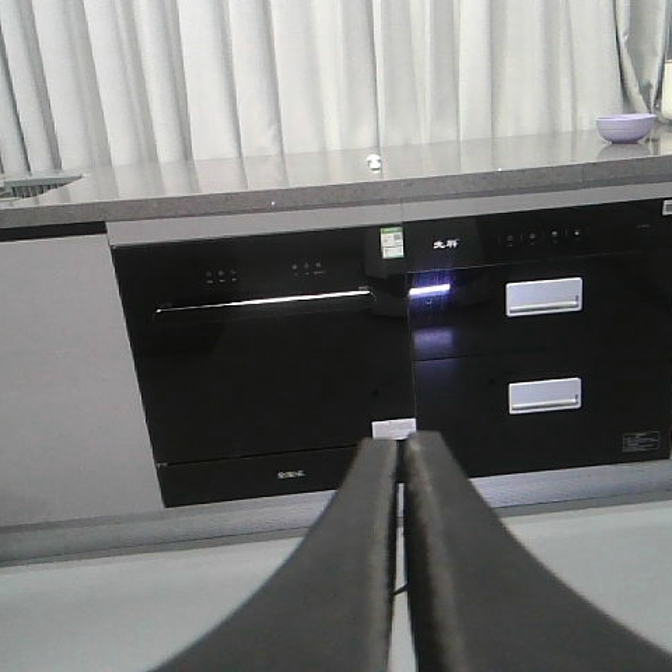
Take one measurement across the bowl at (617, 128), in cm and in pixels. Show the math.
Actual size ≈ 11.5 cm
Edges: (598, 128), (651, 128)
Size in the image = 651 − 598 = 53 px
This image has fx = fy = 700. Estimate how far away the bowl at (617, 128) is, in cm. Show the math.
Distance = focal length × actual size ÷ size in the image = 700 × 11.5 ÷ 53 = 151.9 cm
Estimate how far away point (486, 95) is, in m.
1.96
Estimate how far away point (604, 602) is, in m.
1.38
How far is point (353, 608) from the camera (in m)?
0.07
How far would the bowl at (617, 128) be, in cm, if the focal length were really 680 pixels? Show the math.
Distance = focal length × actual size ÷ size in the image = 680 × 11.5 ÷ 53 = 147.5 cm
